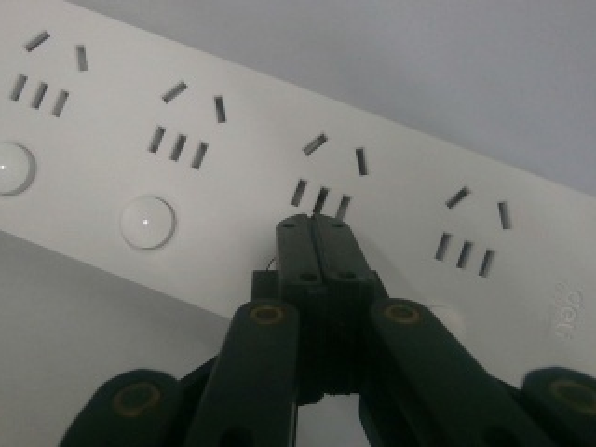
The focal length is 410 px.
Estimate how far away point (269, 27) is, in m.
0.148
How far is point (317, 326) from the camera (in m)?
0.074
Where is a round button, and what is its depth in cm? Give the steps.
Pixel: (148, 222)
Edges: (121, 222), (174, 222)
Size in pixels = 174 - 121 = 53 px
Actual size ≈ 1.4 cm
Depth = focal length · actual size / size in pixels = 410 · 1.4 / 53 = 10.8 cm
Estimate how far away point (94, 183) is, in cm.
11.2
